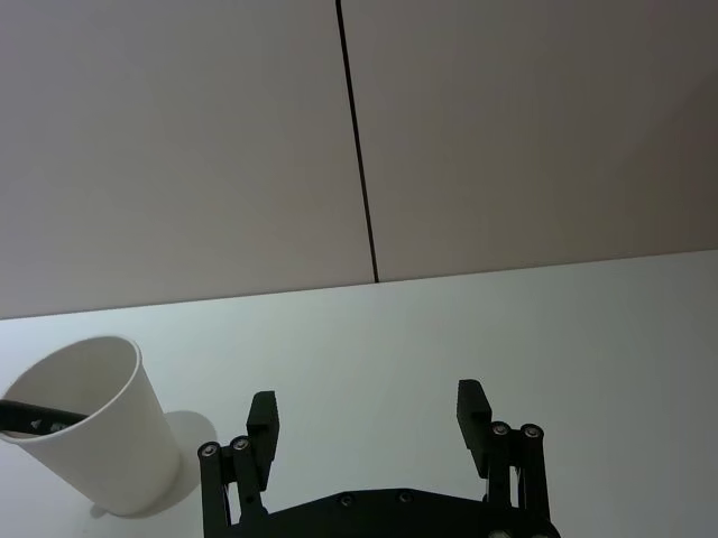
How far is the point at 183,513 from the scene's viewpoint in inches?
13.33

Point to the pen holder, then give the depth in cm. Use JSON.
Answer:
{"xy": [95, 438], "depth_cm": 27.9}

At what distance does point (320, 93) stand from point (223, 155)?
0.120 m

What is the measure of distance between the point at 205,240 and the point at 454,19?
0.349 m

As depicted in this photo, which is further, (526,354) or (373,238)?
(373,238)

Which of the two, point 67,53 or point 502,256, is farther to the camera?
point 502,256

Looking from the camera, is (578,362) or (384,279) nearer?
(578,362)

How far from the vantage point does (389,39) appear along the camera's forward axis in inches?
15.53

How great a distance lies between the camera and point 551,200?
1.608 ft

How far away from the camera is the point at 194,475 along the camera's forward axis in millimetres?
362

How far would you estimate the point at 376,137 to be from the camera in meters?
0.448

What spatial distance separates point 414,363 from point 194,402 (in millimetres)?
220

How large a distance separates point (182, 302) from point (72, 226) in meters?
0.152

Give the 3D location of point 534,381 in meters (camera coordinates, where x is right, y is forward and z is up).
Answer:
(0.165, 0.408, -0.104)

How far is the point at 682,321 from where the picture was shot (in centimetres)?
44.2

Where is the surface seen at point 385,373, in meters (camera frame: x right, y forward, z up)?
(0.028, 0.435, -0.103)

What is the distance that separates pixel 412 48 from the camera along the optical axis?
1.309 feet

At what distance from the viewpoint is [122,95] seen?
0.421 m
